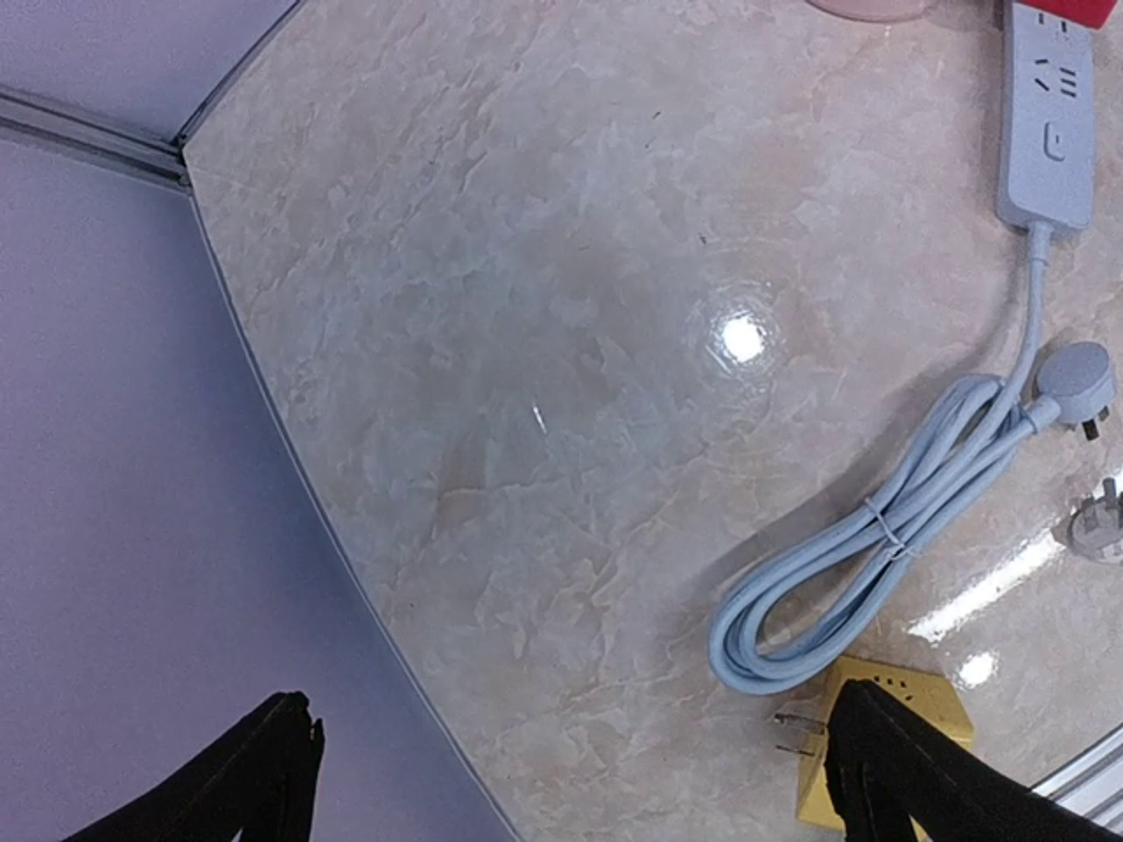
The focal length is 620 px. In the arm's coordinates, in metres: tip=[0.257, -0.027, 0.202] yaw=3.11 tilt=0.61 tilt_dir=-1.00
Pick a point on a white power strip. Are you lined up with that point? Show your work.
White power strip: at (1046, 183)
Going straight down, the gripper lands at: (723, 544)
Offset right in the picture: about 0.159 m
Offset up in the picture: about 0.154 m
Picture right, in the arm's axes = (cos(yaw), sin(yaw)) = (cos(3.11), sin(3.11)) = (-1.000, 0.032)
Picture up, in the arm's axes = (-sin(yaw), cos(yaw)) = (-0.032, -1.000)
Move = offset right * picture right + offset up * picture up = 0.159 * (-1.000, 0.032) + 0.154 * (-0.032, -1.000) = (-0.164, -0.149) m
New position = tip + move = (0.257, -0.027) + (-0.164, -0.149) = (0.093, -0.176) m
Length of the move = sqrt((-0.164)^2 + (-0.149)^2) = 0.222 m
Lined up (within 0.02 m)? 0.222 >= 0.02, so no
